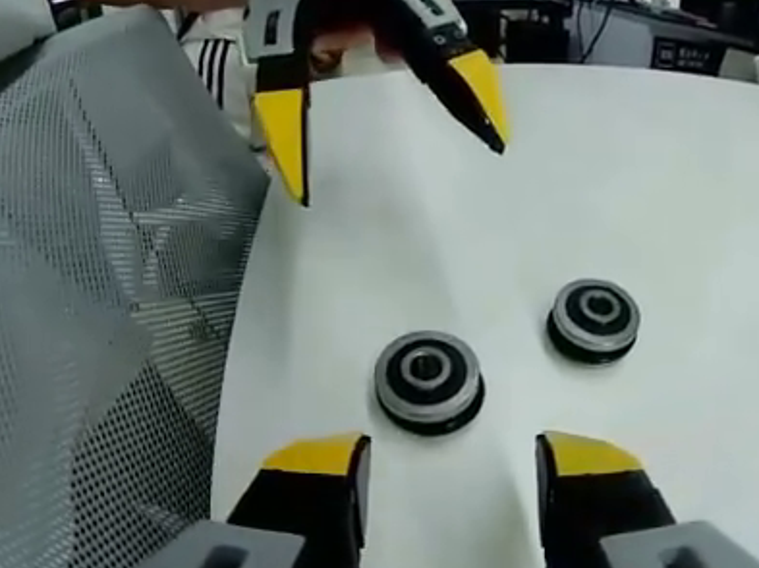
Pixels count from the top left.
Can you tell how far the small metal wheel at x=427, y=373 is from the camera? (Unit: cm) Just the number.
15.2
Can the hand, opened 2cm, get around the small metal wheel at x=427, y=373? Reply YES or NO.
NO.
